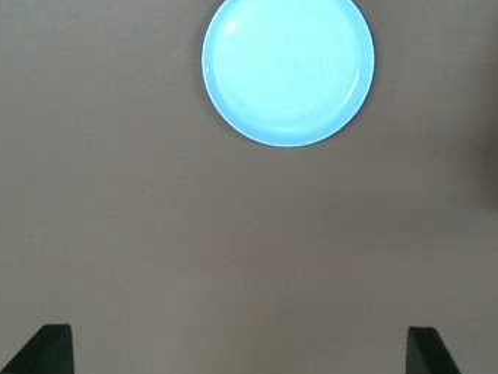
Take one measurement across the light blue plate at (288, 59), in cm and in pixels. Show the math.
Actual size ≈ 18.6 cm
Edge pixels: (202, 59), (374, 59)
Size in pixels = 374 - 202 = 172 px
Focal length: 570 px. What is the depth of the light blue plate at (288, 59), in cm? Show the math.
Distance from the camera = focal length * actual size / size in pixels = 570 * 18.6 / 172 = 61.6 cm
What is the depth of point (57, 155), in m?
0.643
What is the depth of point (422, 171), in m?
0.650
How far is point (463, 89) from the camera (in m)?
0.635
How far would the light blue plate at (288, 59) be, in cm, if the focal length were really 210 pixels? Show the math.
Distance from the camera = focal length * actual size / size in pixels = 210 * 18.6 / 172 = 22.7 cm
